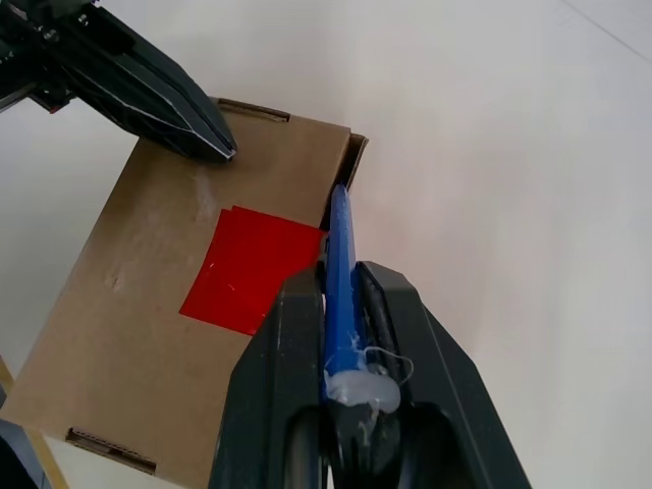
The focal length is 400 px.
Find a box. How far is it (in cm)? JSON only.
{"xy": [123, 379], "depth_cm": 12.1}
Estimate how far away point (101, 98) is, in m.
0.14
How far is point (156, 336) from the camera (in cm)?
12.7
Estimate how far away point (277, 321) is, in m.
0.07
